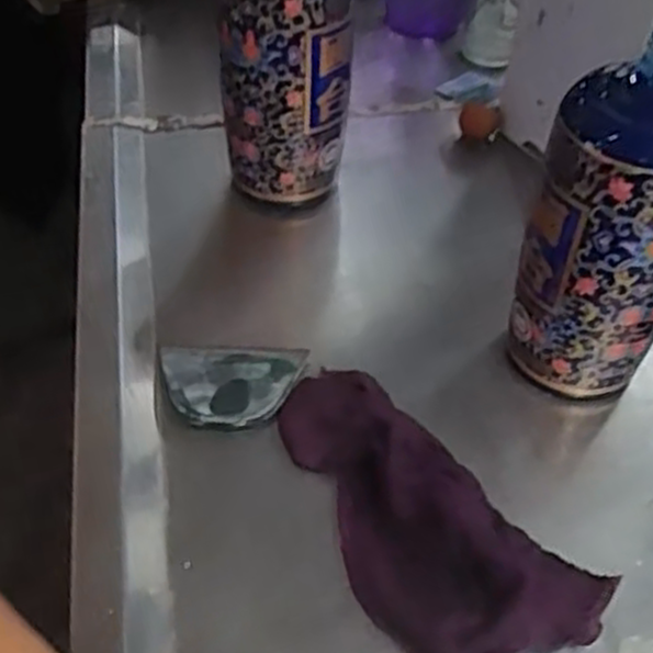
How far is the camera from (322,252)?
610mm

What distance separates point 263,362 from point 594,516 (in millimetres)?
193

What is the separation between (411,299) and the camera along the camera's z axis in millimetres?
634

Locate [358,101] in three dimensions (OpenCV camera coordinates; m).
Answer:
(0.024, -0.173, 0.677)

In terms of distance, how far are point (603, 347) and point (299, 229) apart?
0.781 ft

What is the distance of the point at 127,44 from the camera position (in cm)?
81.0

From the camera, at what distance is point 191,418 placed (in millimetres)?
451

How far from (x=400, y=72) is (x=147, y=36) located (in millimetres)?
223

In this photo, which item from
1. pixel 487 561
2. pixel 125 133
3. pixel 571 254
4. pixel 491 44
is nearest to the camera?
pixel 487 561

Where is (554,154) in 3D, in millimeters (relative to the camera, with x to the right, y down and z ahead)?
(111, -84, 428)

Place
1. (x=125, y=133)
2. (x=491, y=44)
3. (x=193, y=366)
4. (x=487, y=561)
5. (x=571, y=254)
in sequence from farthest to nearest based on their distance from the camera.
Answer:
(x=491, y=44), (x=125, y=133), (x=193, y=366), (x=571, y=254), (x=487, y=561)

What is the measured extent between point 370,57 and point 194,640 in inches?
20.40

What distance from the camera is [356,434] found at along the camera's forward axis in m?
0.439

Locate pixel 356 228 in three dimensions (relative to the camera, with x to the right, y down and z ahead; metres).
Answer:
(0.021, -0.068, 0.611)

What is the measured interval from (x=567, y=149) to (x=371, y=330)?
247mm

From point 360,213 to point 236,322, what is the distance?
116 mm

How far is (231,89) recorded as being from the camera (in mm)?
538

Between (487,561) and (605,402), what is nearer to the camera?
(487,561)

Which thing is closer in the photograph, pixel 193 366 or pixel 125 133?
pixel 193 366

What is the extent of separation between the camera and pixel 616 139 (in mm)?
398

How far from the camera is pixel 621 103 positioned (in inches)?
15.56

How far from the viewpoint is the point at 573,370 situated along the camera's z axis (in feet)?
1.521
